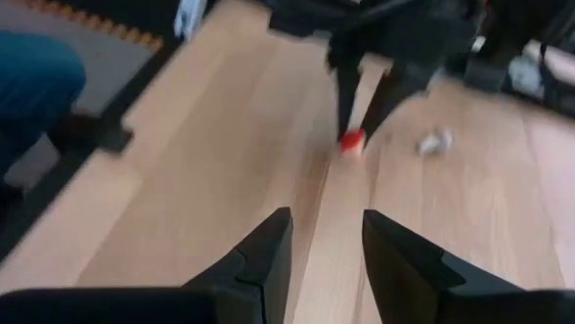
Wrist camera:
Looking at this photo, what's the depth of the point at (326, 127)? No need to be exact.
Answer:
13 inches
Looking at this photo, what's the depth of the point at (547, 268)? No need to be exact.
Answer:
11 inches
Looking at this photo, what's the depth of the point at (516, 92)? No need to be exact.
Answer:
16 inches
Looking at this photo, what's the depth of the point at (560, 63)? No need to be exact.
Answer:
19 inches
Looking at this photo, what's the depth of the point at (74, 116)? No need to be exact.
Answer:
10 inches
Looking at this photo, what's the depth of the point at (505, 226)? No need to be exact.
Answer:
12 inches
